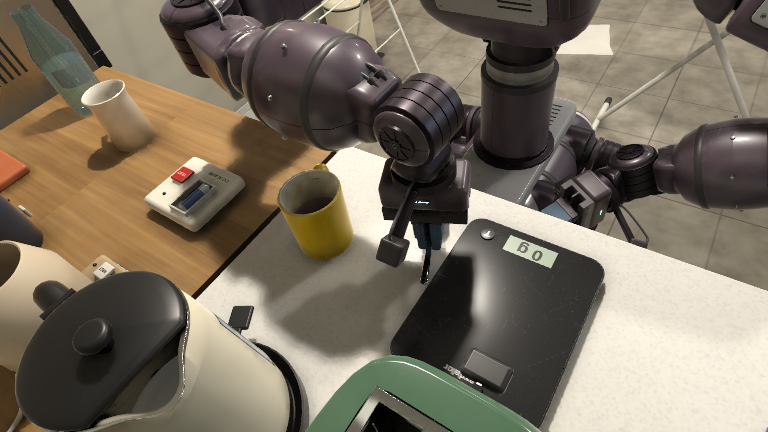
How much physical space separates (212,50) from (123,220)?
0.354 meters

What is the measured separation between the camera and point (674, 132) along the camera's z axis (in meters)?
1.915

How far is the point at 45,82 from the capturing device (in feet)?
3.454

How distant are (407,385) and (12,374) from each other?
55.4 cm

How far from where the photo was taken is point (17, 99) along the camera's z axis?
1.020 meters

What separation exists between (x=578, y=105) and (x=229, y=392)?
2129 mm

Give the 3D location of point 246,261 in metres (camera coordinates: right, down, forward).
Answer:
(-0.189, 0.063, 0.629)

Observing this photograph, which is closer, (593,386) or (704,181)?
(593,386)

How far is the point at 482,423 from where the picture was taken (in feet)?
0.905

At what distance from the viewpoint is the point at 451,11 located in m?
0.802

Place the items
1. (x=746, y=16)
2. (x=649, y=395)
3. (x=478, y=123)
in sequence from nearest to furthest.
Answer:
(x=649, y=395) < (x=746, y=16) < (x=478, y=123)

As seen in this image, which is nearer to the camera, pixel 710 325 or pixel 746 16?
pixel 710 325

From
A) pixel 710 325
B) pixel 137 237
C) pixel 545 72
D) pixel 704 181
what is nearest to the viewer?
pixel 710 325

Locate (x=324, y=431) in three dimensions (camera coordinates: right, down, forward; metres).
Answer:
(-0.037, 0.135, 0.286)

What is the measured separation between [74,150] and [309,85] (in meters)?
0.675

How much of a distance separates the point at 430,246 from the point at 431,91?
0.693 ft

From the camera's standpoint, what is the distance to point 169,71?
6.234ft

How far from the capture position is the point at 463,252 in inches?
22.23

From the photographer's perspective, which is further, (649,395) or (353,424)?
(649,395)

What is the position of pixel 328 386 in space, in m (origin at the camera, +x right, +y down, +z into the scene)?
(-0.061, 0.186, 0.499)

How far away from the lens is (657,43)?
2.331 m

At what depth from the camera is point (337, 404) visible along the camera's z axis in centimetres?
29.6

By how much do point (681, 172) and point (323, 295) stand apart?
0.521 meters
